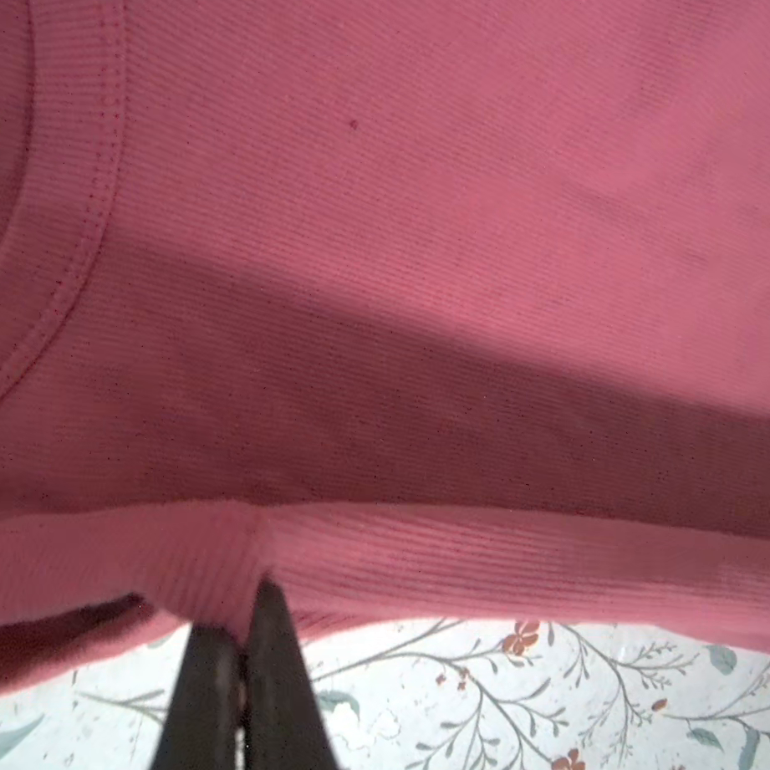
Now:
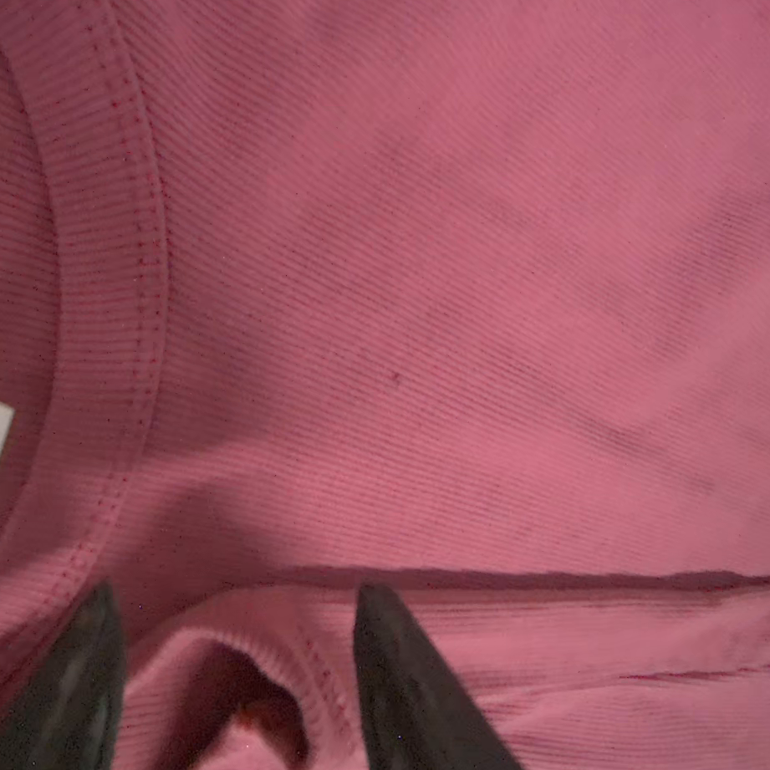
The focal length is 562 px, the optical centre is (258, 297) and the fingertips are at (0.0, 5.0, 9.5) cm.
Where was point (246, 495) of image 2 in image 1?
[215, 227]
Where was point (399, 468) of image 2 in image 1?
[364, 215]
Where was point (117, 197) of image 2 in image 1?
out of view
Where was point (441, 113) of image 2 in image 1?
out of view
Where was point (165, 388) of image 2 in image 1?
[131, 115]
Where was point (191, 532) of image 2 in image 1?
[166, 255]
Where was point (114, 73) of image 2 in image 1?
out of view
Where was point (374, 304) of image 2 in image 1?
[327, 49]
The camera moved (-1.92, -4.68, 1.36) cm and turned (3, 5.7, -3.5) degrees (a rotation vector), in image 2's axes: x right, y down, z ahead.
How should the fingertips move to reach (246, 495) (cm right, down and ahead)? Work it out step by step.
In image 1: (215, 227)
Lens distortion: small
Without the rotation = (215, 227) rotated by (-3, -5.7, 3.5) degrees = (162, 252)
Shift in y = 252 − 495 = -243 px
Pixels from centre = 252 − 297 = -45 px
Depth = (focal length × move down − pixels from centre × move ahead) / shift = (562 × (-4.68) − (-45) × 1.36) / (-243) = (-2630.16 − (-61.2)) / (-243) = -2568.96 / (-243) = 10.6 cm
Right of the camera ≈ -0.2 cm
Down from the camera ≈ 3.5 cm
Offset = (right, down, depth) − fingertips = (-0.2, 3.5, 10.6) − (0.0, 5.0, 9.5) = (-0.2, -1.5, 1.1) cm
Between the fingers? no
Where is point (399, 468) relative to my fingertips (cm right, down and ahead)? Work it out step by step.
In image 1: (364, 215)
Lens distortion: small
Without the rotation = (364, 215) rotated by (-3, -5.7, 3.5) degrees = (310, 251)
Shift in y = 251 − 468 = -217 px
Pixels from centre = 251 − 297 = -46 px
Depth = (focal length × move down − pixels from centre × move ahead) / shift = (562 × (-4.68) − (-46) × 1.36) / (-217) = (-2630.16 − (-62.56)) / (-217) = -2567.6 / (-217) = 11.8 cm
Right of the camera ≈ 3.0 cm
Down from the camera ≈ 3.4 cm
Offset = (right, down, depth) − fingertips = (3.0, 3.4, 11.8) − (0.0, 5.0, 9.5) = (3.0, -1.6, 2.3) cm
Between the fingers? no
